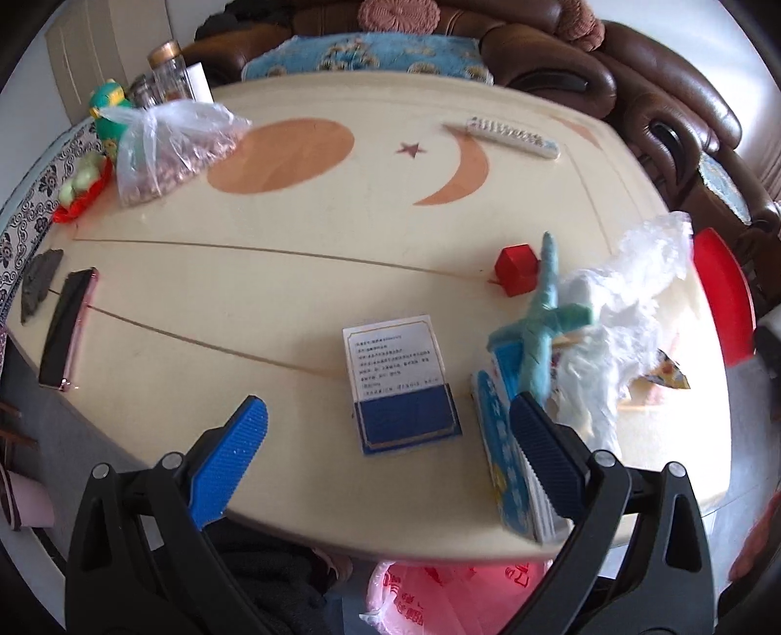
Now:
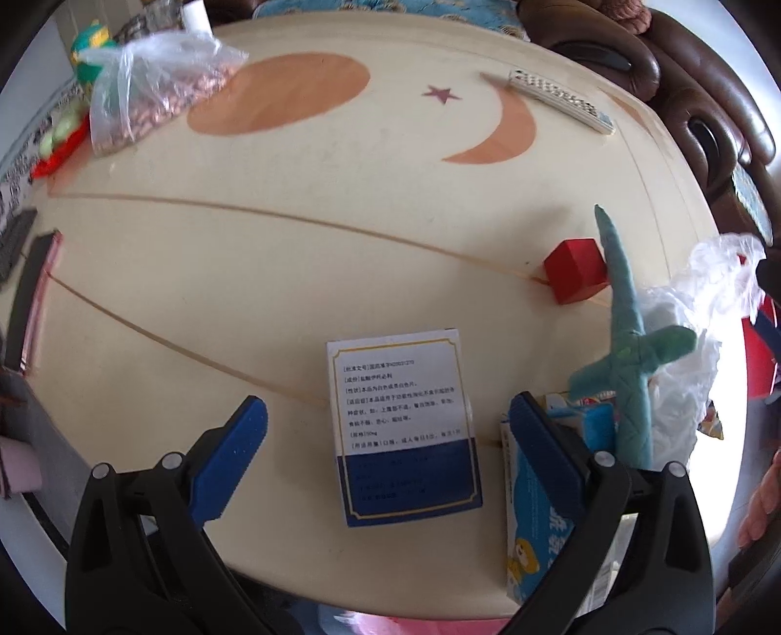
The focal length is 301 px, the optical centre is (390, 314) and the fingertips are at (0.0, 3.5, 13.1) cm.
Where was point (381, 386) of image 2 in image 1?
[381, 353]
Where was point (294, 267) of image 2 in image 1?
[311, 287]
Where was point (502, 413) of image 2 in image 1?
[470, 374]
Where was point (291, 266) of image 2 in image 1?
[309, 287]
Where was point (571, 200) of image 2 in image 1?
[519, 218]
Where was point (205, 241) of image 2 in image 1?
[239, 273]
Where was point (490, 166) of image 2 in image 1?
[451, 203]
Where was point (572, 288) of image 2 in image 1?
[512, 281]
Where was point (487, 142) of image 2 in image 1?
[449, 185]
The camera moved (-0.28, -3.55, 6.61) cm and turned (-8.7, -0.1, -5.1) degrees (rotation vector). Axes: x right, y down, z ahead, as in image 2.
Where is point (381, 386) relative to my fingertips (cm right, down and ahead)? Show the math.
Same point in image 1: (381, 353)
Lens distortion: small
With the camera's turn undone = (381, 353) rotated by (8.7, 0.1, 5.1) degrees = (380, 306)
Parallax in y = 306 - 386 = -80 px
Pixels from centre = 306 - 314 = -8 px
Depth = (focal length × move down - pixels from centre × move ahead) / parallax = (301 × (-3.55) - (-8) × 6.61) / (-80) = (-1068.55 - (-52.88)) / (-80) = -1015.67 / (-80) = 12.7 cm
Right of the camera = (x - centre x) × depth / focal length = (381 - 390) × 12.7 / 301 = -0.4 cm
Down from the camera = (y - centre y) × depth / focal length = (386 - 314) × 12.7 / 301 = 3.0 cm
From the fingertips = (right, down, depth) - fingertips = (-0.4, 3.0, 12.7) - (0.0, 3.5, 13.1) = (-0.4, -0.5, -0.4) cm
Would closing now pinch that exact spot? yes
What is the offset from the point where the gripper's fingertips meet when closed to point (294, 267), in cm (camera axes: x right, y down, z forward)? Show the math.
Same point in image 1: (311, 287)
Lens distortion: small
With the camera's turn undone = (311, 287) rotated by (8.7, 0.1, 5.1) degrees = (314, 233)
Parallax in y = 233 - 267 = -34 px
Pixels from centre = 233 - 314 = -81 px
Depth = (focal length × move down - pixels from centre × move ahead) / parallax = (301 × (-3.55) - (-81) × 6.61) / (-34) = (-1068.55 - (-535.41)) / (-34) = -533.14 / (-34) = 15.7 cm
Right of the camera ≈ -5.3 cm
Down from the camera ≈ -2.6 cm
From the fingertips = (right, down, depth) - fingertips = (-5.3, -2.6, 15.7) - (0.0, 3.5, 13.1) = (-5.3, -6.1, 2.6) cm
Would closing now pinch that exact spot? no
